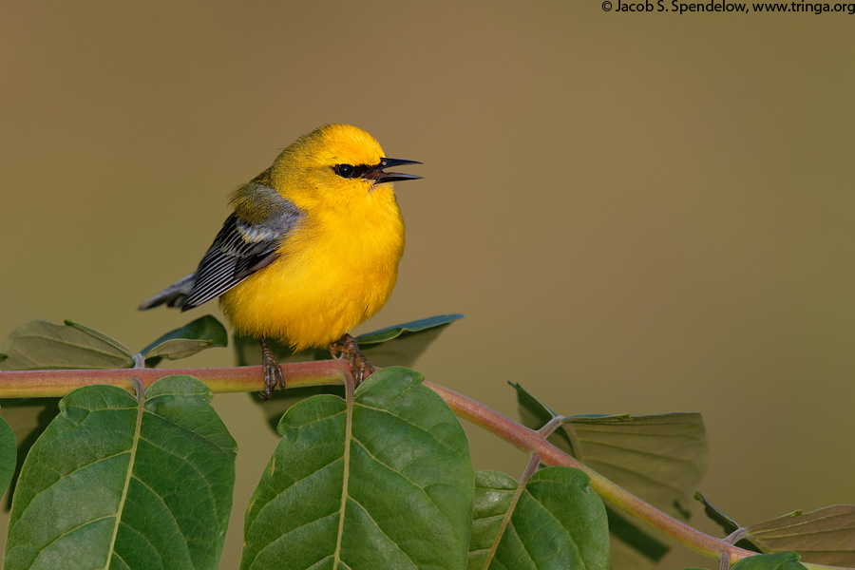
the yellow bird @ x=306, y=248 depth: 0.31 meters
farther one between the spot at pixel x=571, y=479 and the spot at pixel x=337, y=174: The spot at pixel x=337, y=174
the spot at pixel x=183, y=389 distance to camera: 0.21 meters
